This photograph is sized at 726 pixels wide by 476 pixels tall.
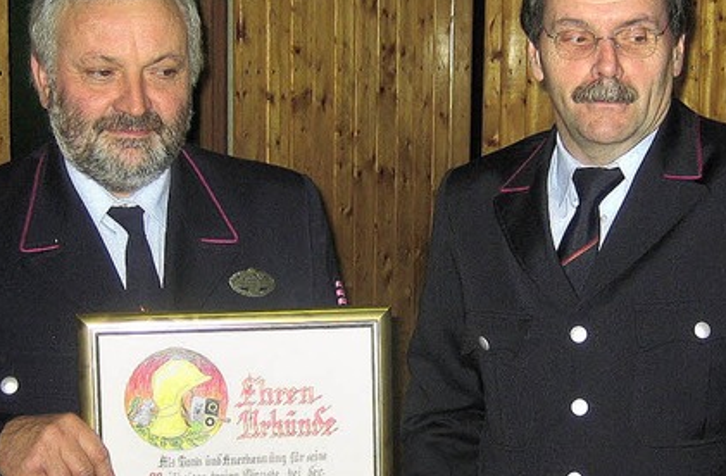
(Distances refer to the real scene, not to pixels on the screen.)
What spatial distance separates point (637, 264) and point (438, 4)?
11.8 ft

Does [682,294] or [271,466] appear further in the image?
[682,294]

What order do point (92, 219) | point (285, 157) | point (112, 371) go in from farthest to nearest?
1. point (285, 157)
2. point (92, 219)
3. point (112, 371)

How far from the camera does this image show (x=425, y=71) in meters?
5.26

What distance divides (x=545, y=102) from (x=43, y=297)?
10.9 ft

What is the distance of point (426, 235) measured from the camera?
5.27 meters

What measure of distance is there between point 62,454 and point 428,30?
407cm

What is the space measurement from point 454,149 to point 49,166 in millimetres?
3686

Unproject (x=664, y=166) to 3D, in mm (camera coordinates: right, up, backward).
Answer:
(489, 116, -1880)

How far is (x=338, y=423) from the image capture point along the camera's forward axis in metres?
1.44

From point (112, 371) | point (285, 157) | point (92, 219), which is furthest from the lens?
point (285, 157)

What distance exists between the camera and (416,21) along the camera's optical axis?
5.18 metres

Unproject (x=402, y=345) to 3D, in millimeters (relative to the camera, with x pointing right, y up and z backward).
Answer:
(172, -467, -5014)

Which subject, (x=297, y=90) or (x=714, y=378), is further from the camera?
(x=297, y=90)

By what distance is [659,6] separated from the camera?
187 centimetres

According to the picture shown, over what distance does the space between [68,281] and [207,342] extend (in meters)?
0.38

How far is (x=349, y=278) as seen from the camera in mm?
4928

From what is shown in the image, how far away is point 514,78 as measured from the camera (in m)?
4.81

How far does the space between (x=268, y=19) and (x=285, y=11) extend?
99 millimetres

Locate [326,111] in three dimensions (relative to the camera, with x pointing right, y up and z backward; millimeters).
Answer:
(-147, 515, -4742)

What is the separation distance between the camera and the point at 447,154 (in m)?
5.36

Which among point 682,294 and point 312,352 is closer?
point 312,352

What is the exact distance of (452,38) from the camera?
529 centimetres
